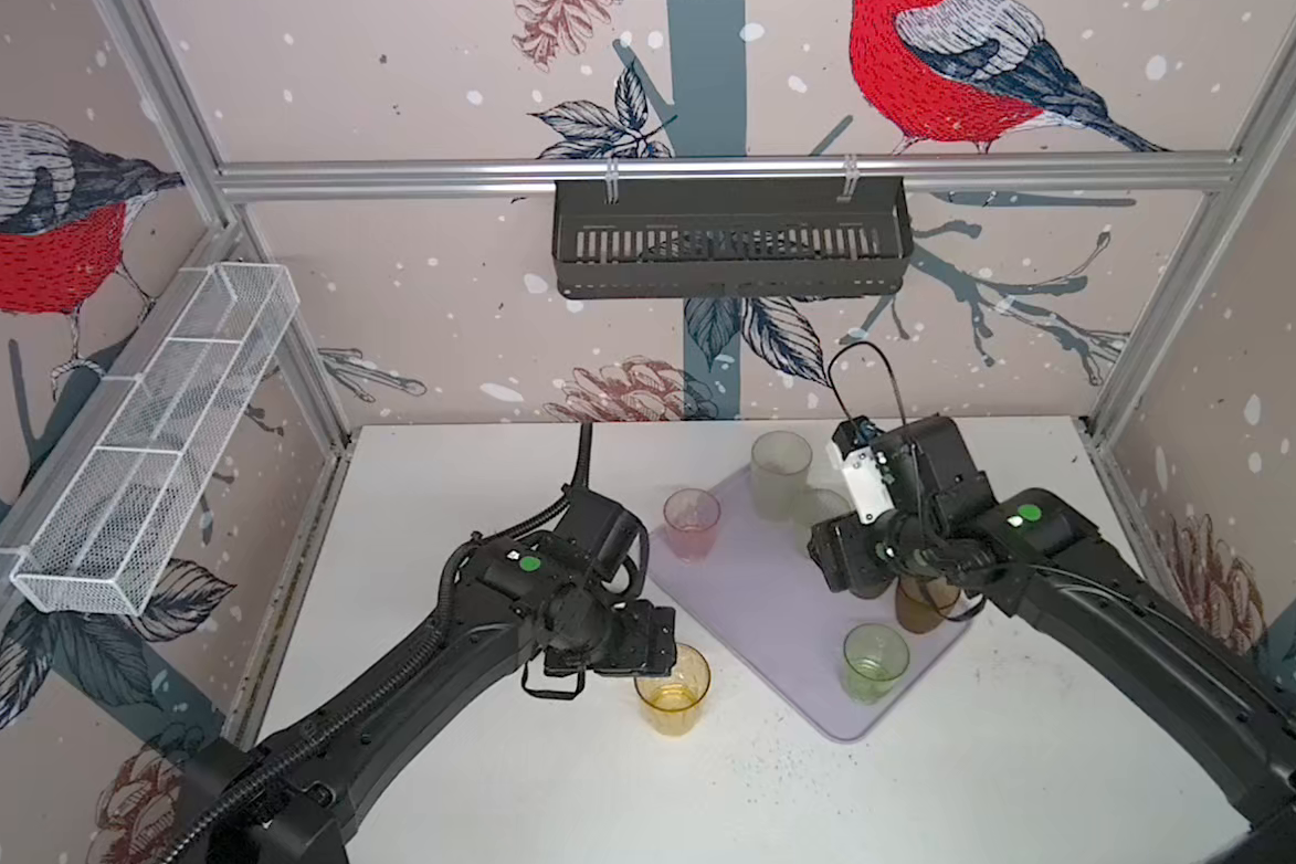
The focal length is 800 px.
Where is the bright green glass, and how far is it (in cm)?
(875, 659), 95.8 cm
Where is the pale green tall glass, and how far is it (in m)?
(778, 455), 1.058 m
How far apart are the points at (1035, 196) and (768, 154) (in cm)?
33.6
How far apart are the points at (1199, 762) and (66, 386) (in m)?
0.96
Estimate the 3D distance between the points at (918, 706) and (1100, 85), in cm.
72.7
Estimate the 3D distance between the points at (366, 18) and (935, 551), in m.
0.77
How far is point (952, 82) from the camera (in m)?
0.89
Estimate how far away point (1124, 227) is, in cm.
100.9
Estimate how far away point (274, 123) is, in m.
0.91
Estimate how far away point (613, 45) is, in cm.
86.5
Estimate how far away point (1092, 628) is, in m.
0.52
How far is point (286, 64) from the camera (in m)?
0.86
